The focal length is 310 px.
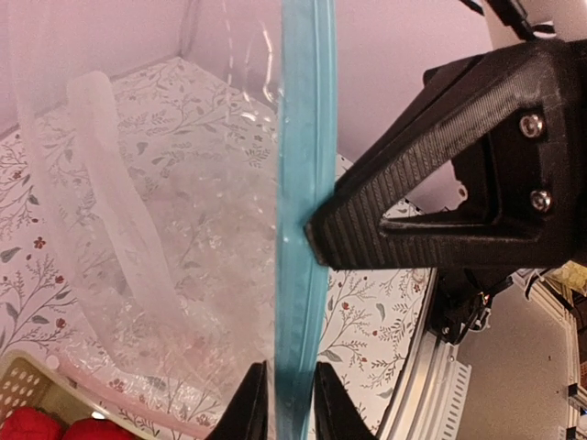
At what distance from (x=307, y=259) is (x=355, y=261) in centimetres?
1.2

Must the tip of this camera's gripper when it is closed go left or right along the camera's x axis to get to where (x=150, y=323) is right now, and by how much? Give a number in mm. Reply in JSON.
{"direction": "left", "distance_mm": 154}

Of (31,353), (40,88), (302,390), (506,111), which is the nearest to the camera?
(506,111)

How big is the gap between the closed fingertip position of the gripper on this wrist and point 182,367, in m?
0.255

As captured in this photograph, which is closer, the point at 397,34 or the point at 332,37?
the point at 332,37

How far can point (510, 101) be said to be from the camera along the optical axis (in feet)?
0.190

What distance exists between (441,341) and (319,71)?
0.483 m

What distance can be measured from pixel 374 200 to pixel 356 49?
1.845 ft

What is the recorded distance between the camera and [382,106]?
569mm

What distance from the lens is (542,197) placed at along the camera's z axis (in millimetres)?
65

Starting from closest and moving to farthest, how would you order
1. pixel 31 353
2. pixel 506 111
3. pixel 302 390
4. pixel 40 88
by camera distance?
pixel 506 111
pixel 302 390
pixel 31 353
pixel 40 88

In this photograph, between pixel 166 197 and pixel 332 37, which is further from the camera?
pixel 166 197

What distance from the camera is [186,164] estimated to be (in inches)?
18.12

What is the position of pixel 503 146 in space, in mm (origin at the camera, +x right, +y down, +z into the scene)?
(61, -20, 73)

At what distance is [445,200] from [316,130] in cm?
64.1

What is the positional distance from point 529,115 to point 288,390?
103mm

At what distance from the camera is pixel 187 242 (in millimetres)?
383

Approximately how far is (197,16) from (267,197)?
0.502 m

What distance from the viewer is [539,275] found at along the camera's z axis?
57.4 centimetres

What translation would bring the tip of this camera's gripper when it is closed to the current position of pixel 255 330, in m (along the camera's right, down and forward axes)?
(-0.041, 0.082, 0.253)

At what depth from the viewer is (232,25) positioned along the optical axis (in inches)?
23.52

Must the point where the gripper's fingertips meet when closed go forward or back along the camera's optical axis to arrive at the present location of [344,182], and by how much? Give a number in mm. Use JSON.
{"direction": "back", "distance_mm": 19}

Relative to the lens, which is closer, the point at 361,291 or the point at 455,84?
the point at 455,84

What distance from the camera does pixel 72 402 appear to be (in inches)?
8.66

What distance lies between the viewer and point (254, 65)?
61.5 centimetres

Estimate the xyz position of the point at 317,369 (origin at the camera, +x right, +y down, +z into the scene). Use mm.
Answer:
(8, 45, 84)

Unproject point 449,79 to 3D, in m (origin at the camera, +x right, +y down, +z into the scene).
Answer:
(0.047, -0.040, 0.078)
